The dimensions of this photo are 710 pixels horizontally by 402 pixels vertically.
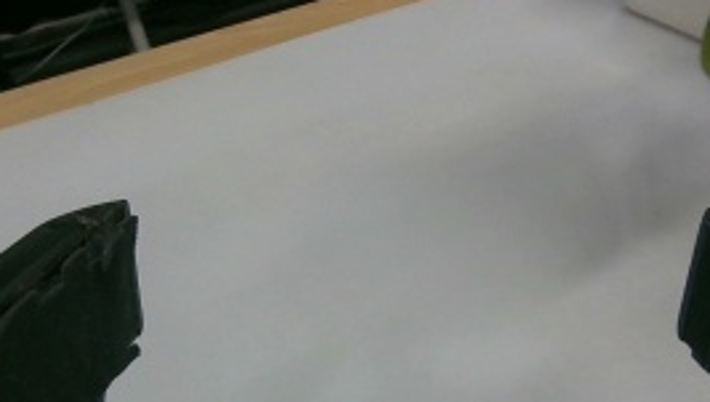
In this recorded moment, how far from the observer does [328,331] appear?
23.5cm

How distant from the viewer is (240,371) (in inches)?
8.81

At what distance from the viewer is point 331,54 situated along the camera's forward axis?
41.5cm

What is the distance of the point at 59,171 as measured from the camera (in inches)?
12.97

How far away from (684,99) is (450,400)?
0.818ft

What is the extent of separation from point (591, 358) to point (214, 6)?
2.040m

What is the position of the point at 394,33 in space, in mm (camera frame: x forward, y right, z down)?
(433, 30, -125)

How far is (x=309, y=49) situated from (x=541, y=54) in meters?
0.163

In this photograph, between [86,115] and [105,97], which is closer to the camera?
[86,115]

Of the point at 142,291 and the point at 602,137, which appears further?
the point at 602,137

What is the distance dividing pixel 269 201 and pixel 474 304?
0.388 ft

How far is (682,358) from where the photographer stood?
216 millimetres

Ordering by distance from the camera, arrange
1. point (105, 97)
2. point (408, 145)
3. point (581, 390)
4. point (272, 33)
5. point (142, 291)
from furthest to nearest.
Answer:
point (272, 33) → point (105, 97) → point (408, 145) → point (142, 291) → point (581, 390)

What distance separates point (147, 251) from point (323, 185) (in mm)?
93

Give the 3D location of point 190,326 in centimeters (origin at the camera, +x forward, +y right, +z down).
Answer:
(24.2, -6.9, 5.3)

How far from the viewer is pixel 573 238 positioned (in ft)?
0.872

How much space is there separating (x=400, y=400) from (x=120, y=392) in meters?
0.106

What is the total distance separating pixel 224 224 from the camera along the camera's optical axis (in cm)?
28.8

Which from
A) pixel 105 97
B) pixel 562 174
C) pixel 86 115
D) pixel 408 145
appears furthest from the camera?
pixel 105 97

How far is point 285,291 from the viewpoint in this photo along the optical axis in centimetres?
25.3

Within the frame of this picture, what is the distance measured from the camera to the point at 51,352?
6.9 cm

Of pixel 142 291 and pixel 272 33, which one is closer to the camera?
pixel 142 291

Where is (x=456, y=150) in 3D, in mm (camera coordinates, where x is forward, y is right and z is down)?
(320, 56, -28)
